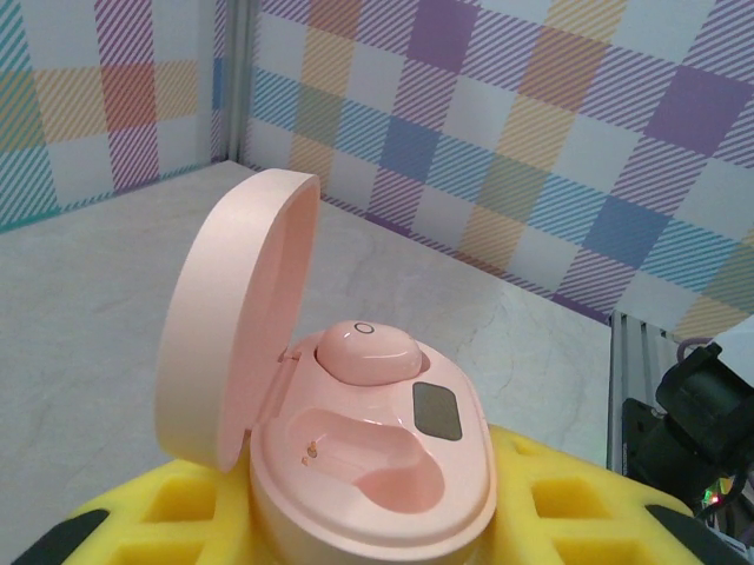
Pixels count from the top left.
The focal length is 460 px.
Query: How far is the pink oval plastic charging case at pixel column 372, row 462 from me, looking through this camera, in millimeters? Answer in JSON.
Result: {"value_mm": 71}
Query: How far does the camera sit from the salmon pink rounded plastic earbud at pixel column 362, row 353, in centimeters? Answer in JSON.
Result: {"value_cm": 8.8}
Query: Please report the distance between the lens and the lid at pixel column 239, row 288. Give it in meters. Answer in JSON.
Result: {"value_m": 0.061}
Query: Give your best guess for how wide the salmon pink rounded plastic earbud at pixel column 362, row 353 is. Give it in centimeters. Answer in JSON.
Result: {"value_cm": 2.1}
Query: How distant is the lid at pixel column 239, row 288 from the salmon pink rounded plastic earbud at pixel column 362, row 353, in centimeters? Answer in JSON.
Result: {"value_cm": 3.3}
